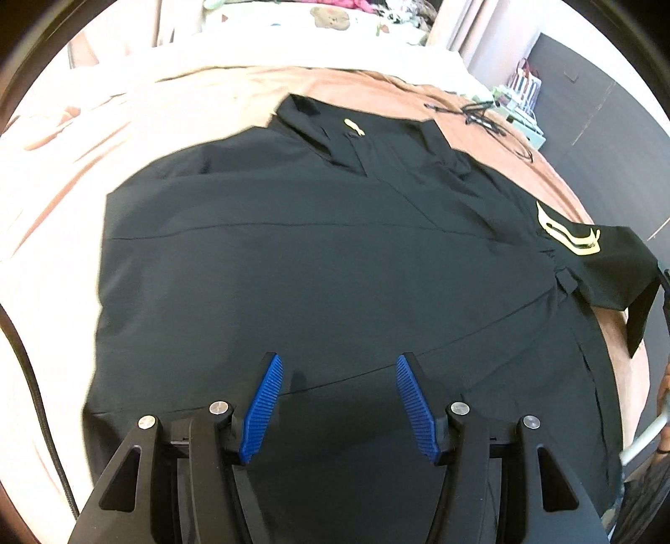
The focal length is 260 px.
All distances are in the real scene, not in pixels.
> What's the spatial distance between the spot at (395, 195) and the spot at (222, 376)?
Approximately 21.6 cm.
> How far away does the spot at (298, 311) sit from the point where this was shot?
Depth: 16.3 cm.
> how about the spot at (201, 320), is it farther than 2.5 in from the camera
Yes
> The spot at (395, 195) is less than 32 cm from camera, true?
Yes
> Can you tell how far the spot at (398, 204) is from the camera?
The spot at (398, 204) sits about 23.2 cm away.
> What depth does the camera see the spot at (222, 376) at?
Somewhere near 13.3 cm.
